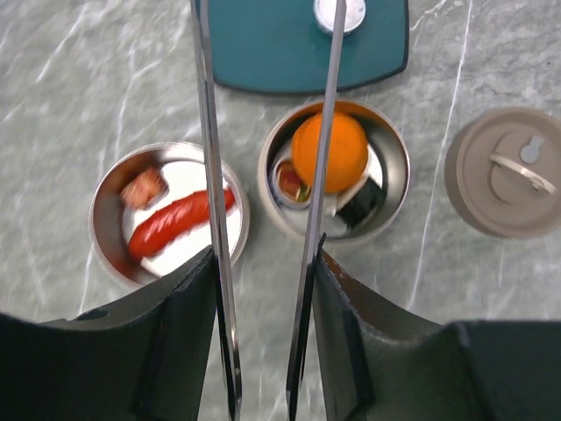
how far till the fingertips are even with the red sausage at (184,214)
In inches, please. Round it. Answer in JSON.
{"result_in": 3}

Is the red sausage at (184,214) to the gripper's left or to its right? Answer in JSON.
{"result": "left"}

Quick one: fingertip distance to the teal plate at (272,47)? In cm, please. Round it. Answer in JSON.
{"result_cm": 22}

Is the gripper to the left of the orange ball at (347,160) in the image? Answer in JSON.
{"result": true}

